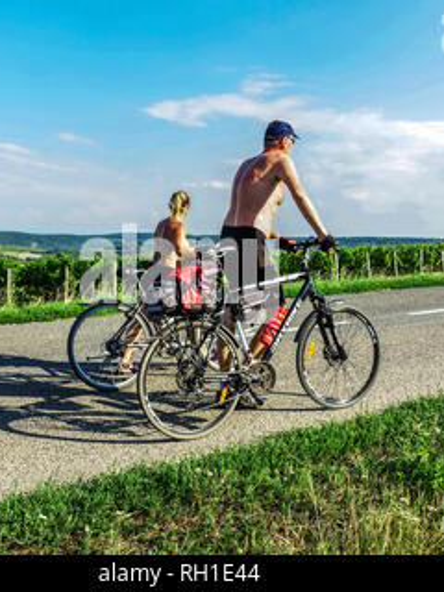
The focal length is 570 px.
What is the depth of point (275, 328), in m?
5.105
